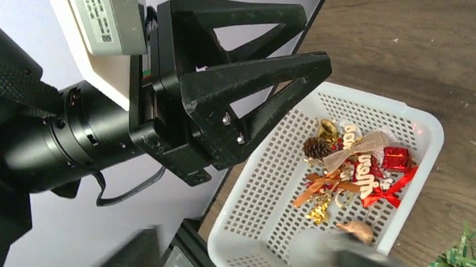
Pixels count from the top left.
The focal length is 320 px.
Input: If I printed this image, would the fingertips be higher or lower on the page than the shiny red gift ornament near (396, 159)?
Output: lower
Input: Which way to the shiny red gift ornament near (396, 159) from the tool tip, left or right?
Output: right
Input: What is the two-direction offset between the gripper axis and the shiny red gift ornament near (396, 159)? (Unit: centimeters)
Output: right by 20.1 centimeters / down by 15.3 centimeters
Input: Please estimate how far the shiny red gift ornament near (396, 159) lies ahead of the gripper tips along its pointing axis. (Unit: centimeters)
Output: 33.5 centimeters
